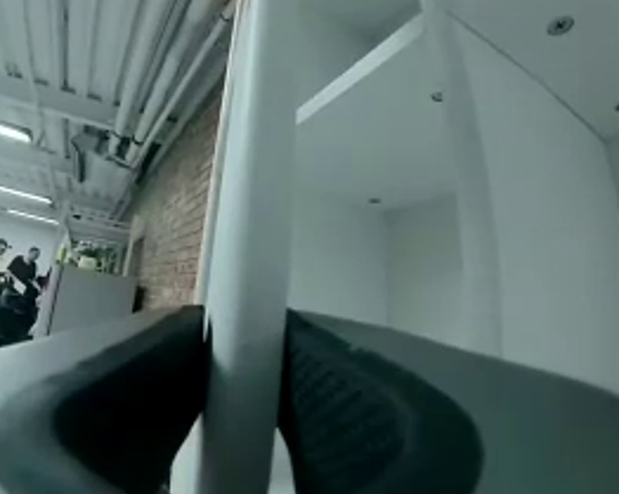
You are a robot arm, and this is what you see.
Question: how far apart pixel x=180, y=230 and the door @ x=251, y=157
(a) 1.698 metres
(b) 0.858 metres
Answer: (a) 1.698 metres

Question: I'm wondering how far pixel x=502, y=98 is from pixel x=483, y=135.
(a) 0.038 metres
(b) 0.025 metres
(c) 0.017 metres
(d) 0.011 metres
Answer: (a) 0.038 metres

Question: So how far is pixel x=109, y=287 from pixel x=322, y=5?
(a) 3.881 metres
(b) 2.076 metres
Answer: (b) 2.076 metres

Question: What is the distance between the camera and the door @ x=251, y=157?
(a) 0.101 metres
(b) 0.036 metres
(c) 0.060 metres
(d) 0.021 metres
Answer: (a) 0.101 metres

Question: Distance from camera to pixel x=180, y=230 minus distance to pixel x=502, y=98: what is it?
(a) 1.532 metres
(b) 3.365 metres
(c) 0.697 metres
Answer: (a) 1.532 metres

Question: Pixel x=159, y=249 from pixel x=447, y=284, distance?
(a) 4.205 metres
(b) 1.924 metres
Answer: (b) 1.924 metres

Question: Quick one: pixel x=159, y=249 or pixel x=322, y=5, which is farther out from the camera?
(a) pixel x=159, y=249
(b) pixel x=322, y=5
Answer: (a) pixel x=159, y=249

